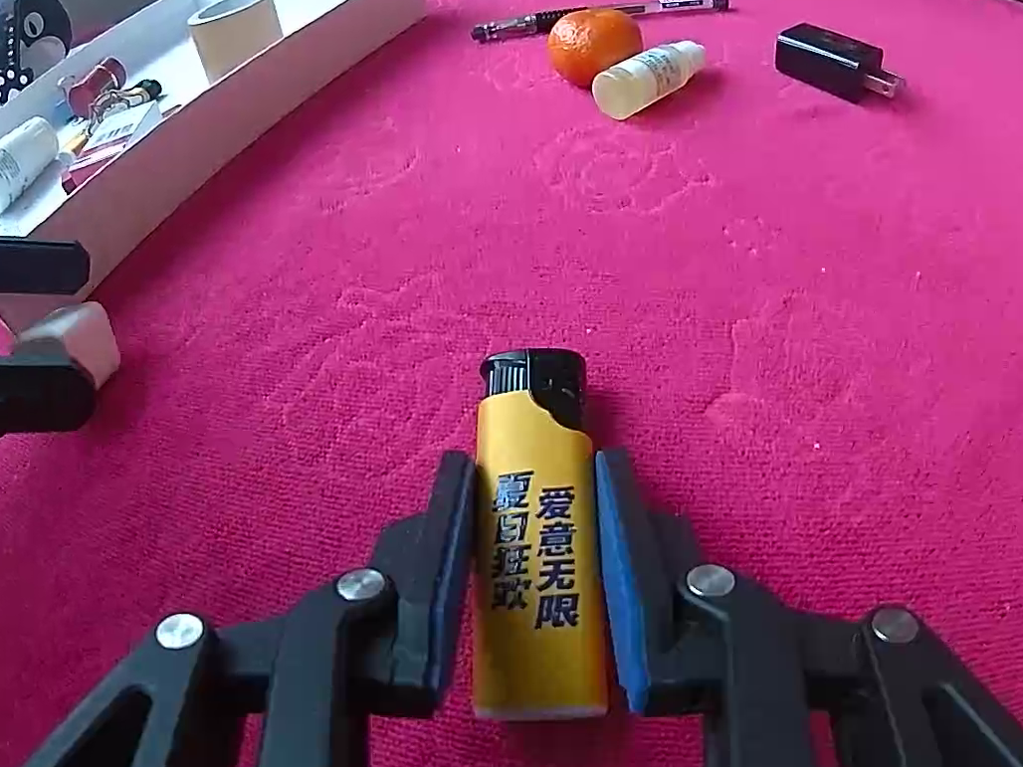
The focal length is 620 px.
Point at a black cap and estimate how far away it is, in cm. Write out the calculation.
Pixel: (554, 376)
Edges: (485, 388), (584, 388)
Size in pixels = 584 - 485 = 99 px
Real size: about 2.2 cm
Distance from the camera = focal length * real size / size in pixels = 620 * 2.2 / 99 = 13.8 cm
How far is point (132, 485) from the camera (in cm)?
13.8
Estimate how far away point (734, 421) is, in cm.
13.5
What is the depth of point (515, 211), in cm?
19.7
